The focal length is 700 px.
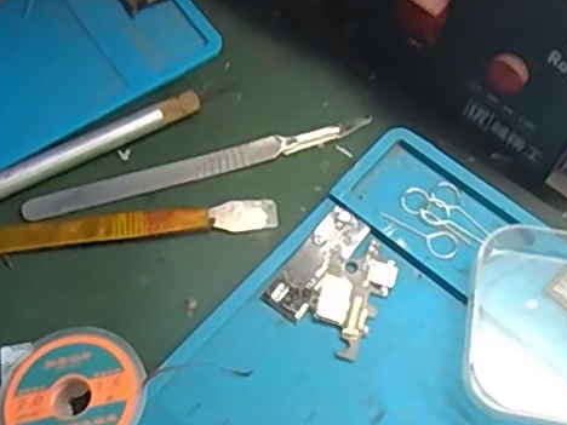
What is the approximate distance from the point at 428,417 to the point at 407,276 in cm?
4.8

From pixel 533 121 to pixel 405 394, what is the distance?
9.9 cm

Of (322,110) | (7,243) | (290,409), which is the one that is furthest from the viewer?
(322,110)

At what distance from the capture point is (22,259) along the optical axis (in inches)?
9.64

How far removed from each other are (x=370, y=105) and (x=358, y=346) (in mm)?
99

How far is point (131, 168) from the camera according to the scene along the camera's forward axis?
26.1cm

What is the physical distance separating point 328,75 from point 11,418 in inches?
6.76

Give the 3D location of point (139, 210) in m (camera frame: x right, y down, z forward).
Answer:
(-0.052, -0.001, 0.253)

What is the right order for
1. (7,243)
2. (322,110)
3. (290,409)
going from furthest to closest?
(322,110) → (7,243) → (290,409)

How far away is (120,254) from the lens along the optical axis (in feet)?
0.81

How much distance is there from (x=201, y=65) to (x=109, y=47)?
37 millimetres

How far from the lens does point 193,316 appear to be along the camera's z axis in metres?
0.23

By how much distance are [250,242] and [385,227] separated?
0.157ft

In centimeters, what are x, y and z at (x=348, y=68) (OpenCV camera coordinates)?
(2.6, -5.7, 28.5)

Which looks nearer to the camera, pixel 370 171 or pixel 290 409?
pixel 290 409

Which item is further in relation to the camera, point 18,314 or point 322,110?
point 322,110

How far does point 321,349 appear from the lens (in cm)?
22.9

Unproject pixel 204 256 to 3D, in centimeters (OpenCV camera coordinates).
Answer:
(-2.8, 1.6, 24.6)

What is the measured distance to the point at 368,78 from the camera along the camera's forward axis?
11.07 inches

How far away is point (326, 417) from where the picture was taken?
219 mm

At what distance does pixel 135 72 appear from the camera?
27.7cm

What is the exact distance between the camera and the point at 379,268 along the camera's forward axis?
0.24 metres
